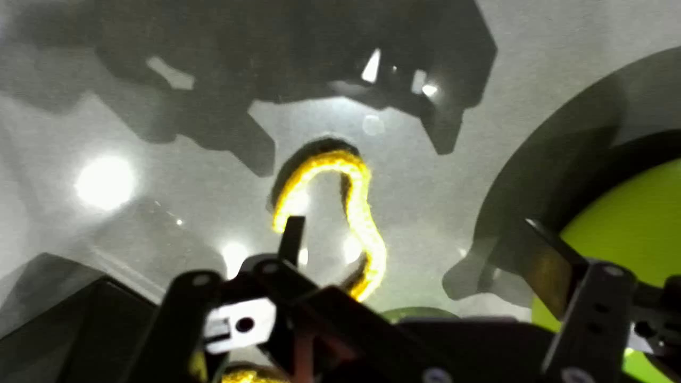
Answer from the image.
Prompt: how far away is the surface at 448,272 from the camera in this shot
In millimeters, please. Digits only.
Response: 252

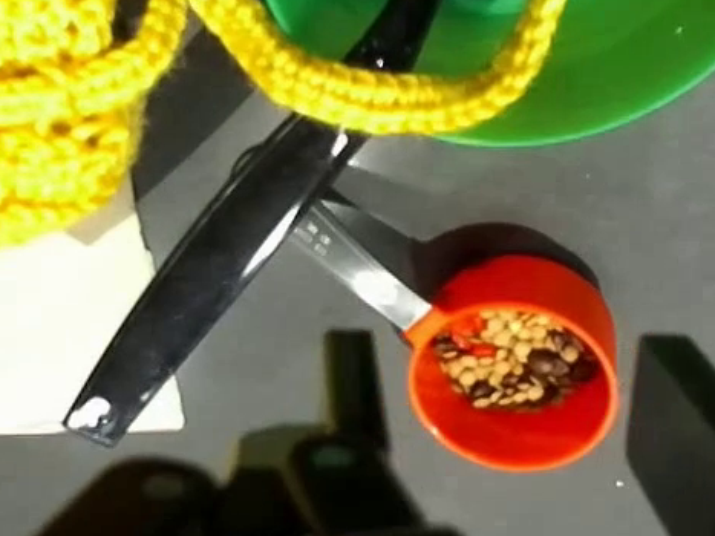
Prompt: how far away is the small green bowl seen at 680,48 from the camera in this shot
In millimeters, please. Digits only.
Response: 267

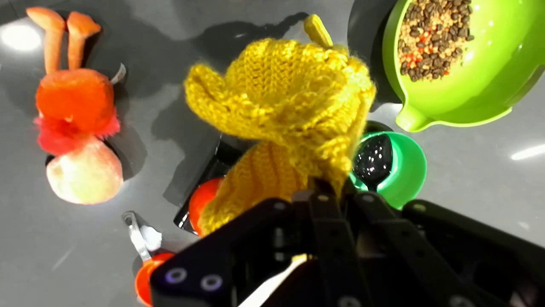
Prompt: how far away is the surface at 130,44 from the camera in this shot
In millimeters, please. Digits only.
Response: 393

